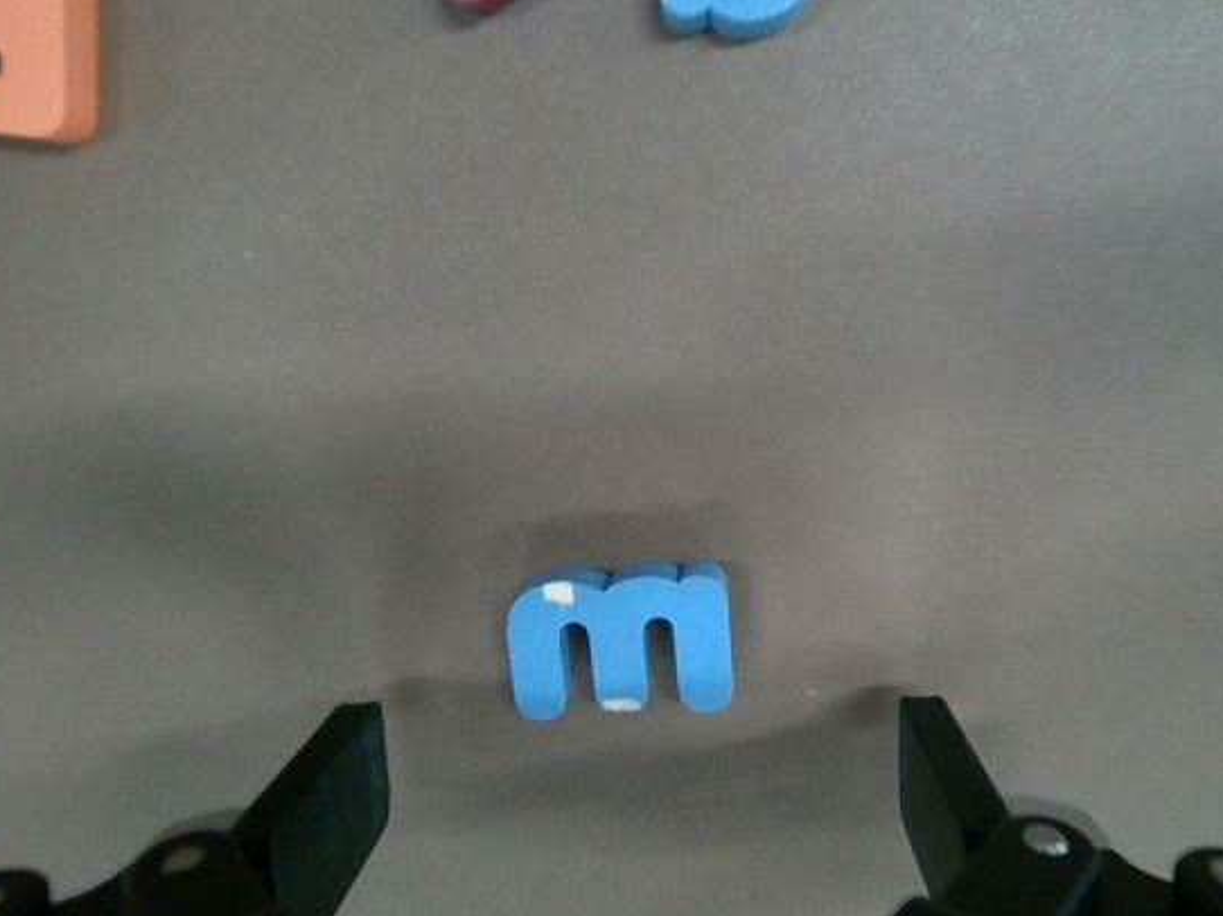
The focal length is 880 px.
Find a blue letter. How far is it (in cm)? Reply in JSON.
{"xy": [612, 608], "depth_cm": 14.3}
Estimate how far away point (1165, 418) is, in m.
0.144
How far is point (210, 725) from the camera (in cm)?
15.7
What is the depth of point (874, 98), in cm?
13.7
